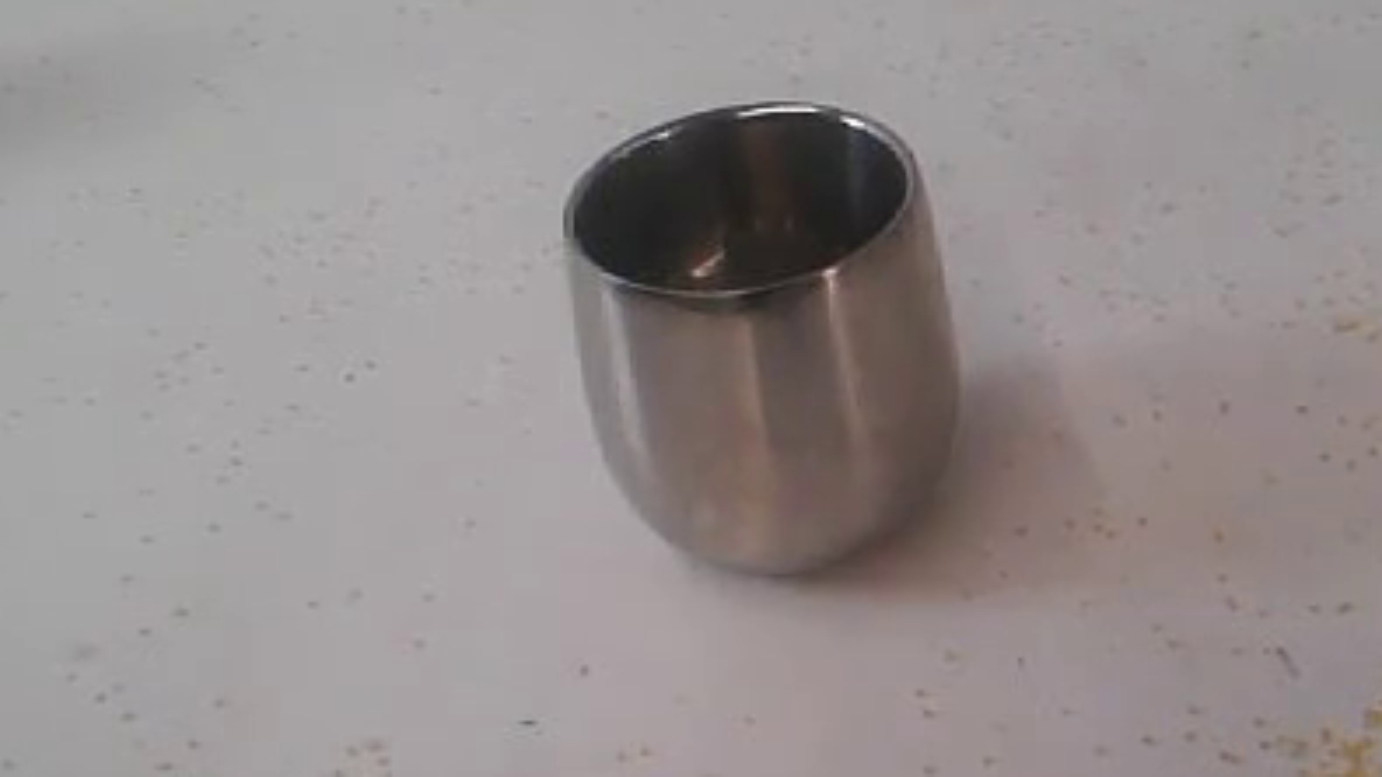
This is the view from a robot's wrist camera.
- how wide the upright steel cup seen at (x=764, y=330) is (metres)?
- About 0.073 metres, judging by the image.
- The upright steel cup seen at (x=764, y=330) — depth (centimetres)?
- I'd say 30.4 centimetres.
